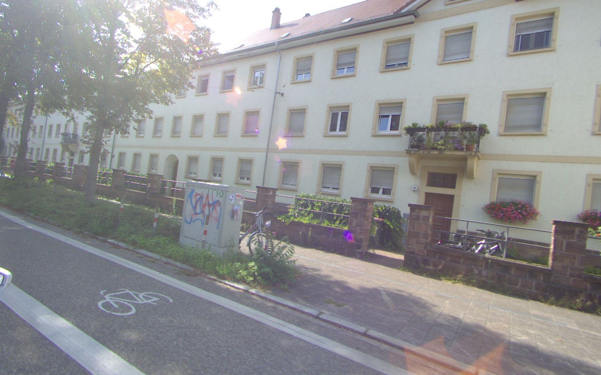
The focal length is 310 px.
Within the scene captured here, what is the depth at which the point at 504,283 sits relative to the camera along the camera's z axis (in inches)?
261

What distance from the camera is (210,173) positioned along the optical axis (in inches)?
855

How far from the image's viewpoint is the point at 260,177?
18.9 metres

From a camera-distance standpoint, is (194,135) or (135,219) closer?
(135,219)

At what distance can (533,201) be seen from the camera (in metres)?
11.4

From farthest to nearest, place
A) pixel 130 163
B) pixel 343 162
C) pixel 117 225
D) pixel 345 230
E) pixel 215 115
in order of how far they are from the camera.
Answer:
pixel 130 163
pixel 215 115
pixel 343 162
pixel 345 230
pixel 117 225

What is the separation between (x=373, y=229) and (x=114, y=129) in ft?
27.7

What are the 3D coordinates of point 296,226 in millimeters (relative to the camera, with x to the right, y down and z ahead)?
(-173, 923, 9809)

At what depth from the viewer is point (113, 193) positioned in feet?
55.2

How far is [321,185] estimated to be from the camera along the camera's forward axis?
16599 mm

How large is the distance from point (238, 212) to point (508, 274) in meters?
5.91

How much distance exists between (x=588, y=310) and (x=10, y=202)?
1596cm

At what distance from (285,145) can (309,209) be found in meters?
9.15

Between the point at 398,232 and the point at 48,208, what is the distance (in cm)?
1105

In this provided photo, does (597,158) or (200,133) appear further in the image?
(200,133)

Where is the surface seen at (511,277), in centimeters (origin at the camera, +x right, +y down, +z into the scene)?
(446, 167, 659)

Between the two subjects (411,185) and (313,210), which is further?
(411,185)

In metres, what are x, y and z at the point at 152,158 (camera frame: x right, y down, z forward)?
(-12.63, -3.07, 26.21)

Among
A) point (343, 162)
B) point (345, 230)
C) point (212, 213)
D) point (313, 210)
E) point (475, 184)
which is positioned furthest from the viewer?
point (343, 162)

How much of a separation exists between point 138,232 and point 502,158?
1270 centimetres

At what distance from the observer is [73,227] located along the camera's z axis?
25.5ft

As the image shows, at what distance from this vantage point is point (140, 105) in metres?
9.92

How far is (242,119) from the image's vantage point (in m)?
20.3
